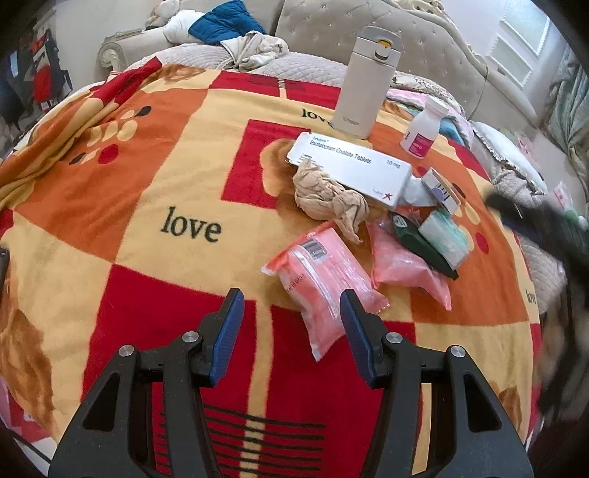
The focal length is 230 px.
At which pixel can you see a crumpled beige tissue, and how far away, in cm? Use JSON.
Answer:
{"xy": [328, 199], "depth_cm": 18.3}

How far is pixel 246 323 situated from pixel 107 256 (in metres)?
0.134

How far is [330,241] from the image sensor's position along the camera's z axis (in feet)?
0.542

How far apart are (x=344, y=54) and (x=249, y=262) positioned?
1.496 m

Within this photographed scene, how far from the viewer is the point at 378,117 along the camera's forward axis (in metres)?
0.366

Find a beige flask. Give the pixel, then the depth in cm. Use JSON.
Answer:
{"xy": [364, 85], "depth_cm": 23.5}

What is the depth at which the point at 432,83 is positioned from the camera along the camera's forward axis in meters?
0.777

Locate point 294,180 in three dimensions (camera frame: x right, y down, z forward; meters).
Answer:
(0.003, -0.053, 0.196)

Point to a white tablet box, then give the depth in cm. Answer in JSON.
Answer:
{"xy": [353, 166], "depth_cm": 19.5}

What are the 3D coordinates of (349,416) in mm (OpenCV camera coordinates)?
(40, 122, 118)

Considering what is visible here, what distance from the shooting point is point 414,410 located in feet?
0.140

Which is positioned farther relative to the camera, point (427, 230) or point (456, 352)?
point (427, 230)

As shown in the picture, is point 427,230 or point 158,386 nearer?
point 158,386

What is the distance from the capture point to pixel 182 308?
14.3 centimetres

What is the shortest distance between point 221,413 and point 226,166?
0.726 feet

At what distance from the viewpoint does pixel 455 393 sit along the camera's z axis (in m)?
0.046

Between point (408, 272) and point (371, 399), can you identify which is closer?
point (371, 399)

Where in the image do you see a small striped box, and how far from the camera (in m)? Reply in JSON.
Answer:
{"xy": [442, 188], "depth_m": 0.165}

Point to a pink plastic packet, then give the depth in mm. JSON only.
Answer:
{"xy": [320, 283], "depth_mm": 142}

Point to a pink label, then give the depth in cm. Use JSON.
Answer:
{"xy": [420, 146], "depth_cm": 29.9}

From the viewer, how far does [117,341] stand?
0.117 m

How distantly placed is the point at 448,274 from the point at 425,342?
0.068m

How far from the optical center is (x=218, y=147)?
236 millimetres
